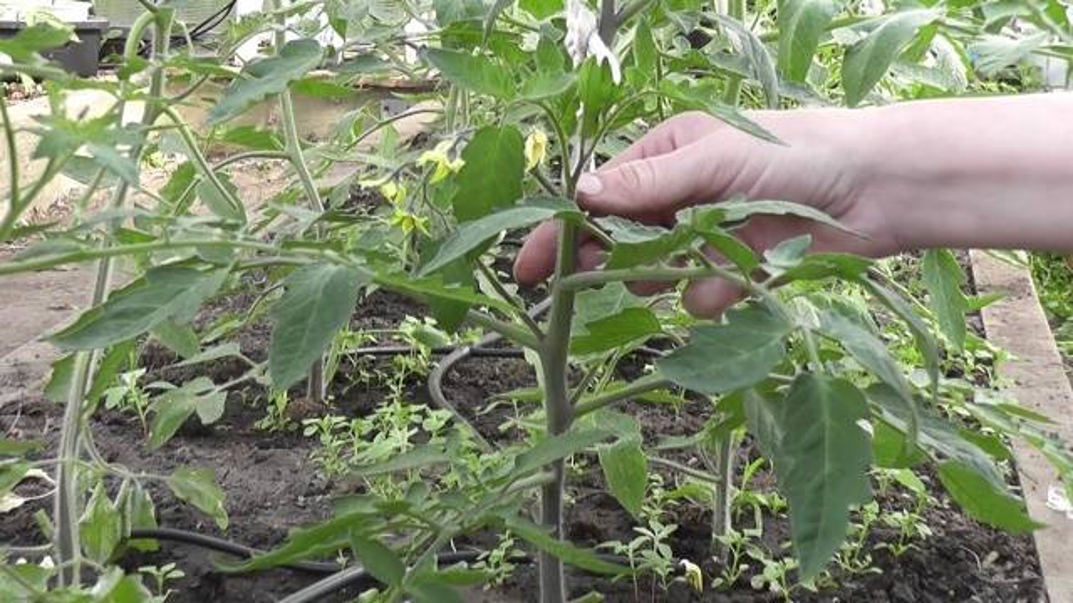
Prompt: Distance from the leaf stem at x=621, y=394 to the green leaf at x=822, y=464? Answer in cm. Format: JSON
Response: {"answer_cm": 23.1}

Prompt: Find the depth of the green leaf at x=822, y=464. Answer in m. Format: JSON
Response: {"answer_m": 0.743}

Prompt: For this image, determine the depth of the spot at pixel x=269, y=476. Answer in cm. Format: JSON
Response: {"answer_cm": 144.1}

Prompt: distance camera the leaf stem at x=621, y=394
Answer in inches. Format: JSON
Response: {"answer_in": 37.9}

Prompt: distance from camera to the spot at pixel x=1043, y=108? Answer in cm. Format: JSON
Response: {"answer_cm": 101.1}

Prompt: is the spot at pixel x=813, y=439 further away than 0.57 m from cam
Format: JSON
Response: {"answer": true}

